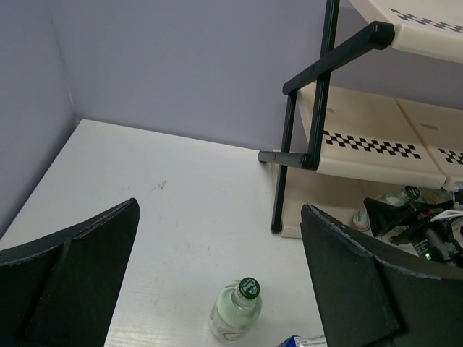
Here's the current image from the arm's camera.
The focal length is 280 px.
The side of the gripper that the bottle @ (236, 309) is on is the right.
Horizontally, the green cap @ (249, 287) is offset from the gripper to the right.
Only counting the approach direction, the green cap @ (249, 287) is forward of the fingertip plane by 36 mm.
